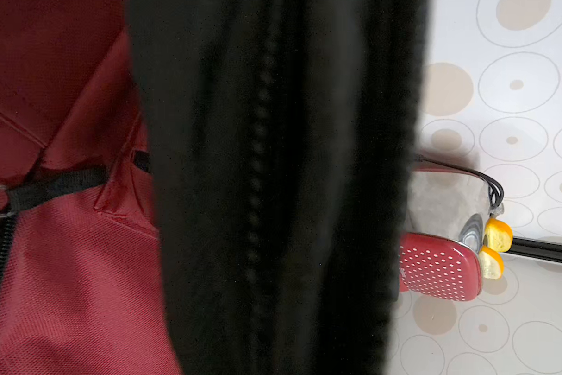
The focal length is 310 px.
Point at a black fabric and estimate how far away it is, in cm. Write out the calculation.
Position in the image: (32, 194)
Opposite edges: (9, 202), (106, 170)
Size in pixels = sqrt((106 - 9)^2 + (202 - 170)^2) = 102 px
Real size: about 4.5 cm
Distance = focal length * real size / size in pixels = 310 * 4.5 / 102 = 13.7 cm
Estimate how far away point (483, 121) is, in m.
0.556
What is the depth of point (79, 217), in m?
0.162
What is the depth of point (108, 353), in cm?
18.0
